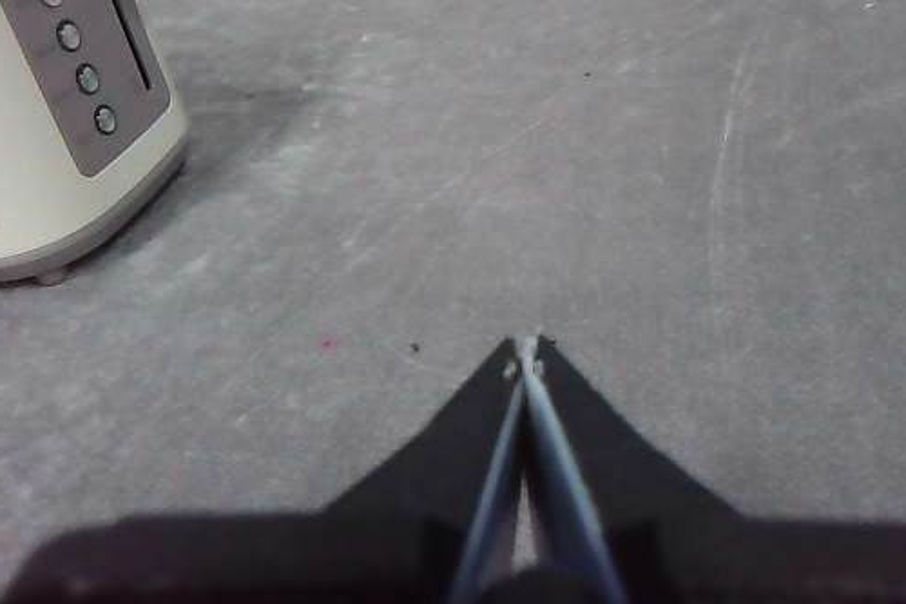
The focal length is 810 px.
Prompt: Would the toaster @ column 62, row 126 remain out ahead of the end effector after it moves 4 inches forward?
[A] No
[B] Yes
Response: B

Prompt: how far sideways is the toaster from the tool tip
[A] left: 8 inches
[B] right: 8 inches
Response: A

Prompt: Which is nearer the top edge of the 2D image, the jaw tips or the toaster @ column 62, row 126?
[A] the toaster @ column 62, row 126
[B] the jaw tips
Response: A

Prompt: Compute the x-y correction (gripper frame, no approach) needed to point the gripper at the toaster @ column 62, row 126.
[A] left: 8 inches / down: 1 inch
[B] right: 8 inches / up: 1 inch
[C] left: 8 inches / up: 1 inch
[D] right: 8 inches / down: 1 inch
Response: A

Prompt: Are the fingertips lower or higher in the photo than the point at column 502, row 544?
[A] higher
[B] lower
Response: A

